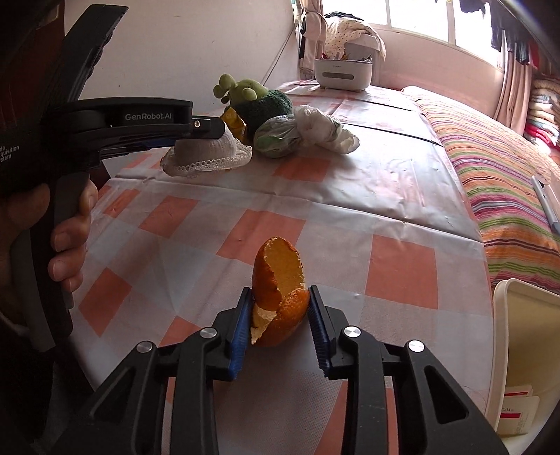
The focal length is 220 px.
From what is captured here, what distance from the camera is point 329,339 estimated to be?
75 mm

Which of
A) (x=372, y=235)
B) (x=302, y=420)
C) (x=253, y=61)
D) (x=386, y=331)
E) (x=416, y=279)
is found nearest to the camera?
(x=302, y=420)

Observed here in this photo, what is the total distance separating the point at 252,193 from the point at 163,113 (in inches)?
5.29

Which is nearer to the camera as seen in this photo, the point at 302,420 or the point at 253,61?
the point at 302,420

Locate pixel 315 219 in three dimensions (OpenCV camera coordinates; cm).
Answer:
(3.0, -1.5, 17.9)

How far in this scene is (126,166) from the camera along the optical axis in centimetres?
33.3

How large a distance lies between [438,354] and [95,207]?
0.443 metres

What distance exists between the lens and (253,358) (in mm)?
109

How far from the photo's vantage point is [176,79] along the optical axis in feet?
1.703

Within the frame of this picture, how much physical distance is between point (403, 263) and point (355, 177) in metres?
0.115

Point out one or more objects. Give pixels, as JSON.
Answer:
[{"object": "white open-top plastic bin", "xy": [525, 350]}]

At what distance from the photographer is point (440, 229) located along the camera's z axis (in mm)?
158

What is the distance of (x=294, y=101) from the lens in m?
0.495

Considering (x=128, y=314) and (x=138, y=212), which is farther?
(x=138, y=212)

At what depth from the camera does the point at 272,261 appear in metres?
0.113

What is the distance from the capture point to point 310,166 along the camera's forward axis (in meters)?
0.239

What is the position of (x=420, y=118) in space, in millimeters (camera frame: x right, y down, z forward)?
(354, -301, 391)

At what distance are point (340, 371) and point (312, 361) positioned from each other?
0.047 metres
